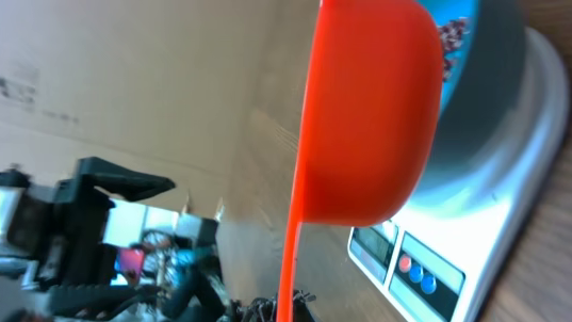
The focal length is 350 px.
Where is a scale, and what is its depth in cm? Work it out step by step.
Position in the image: (429, 256)
Opposite edges: (394, 305), (568, 92)
Size in the image = √((568 - 394)² + (305 - 92)²) = 275 px
Actual size ≈ 18.3 cm
Depth = focal length · actual size / size in the image = 350 · 18.3 / 275 = 23.3 cm
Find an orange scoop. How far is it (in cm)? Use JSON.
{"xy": [374, 75], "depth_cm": 9.1}
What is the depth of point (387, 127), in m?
0.09
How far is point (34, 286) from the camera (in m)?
0.28
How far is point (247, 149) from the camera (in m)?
0.95
